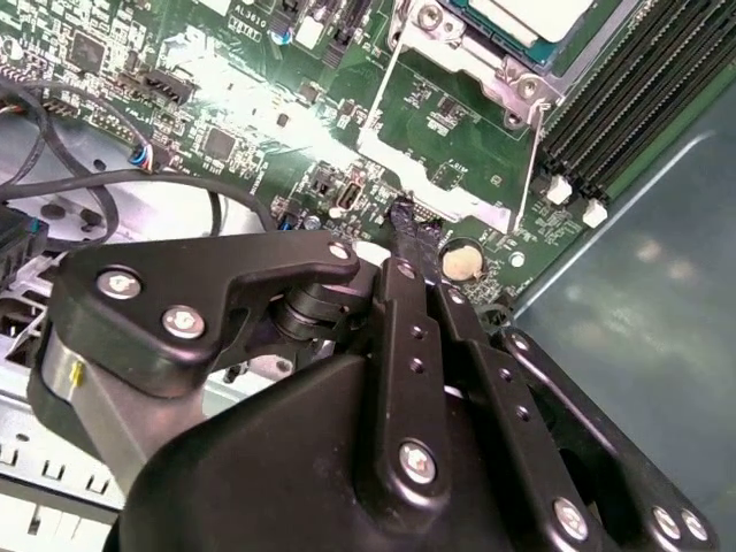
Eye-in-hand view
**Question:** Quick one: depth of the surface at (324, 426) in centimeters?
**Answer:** 7

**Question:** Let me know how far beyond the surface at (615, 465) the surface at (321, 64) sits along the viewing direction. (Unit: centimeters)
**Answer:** 9

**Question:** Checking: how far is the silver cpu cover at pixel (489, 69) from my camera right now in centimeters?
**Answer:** 17

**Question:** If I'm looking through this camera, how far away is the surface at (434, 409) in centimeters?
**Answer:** 7

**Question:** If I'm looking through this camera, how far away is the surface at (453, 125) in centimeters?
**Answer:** 19

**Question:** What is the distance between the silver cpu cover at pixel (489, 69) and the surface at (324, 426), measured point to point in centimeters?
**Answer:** 15

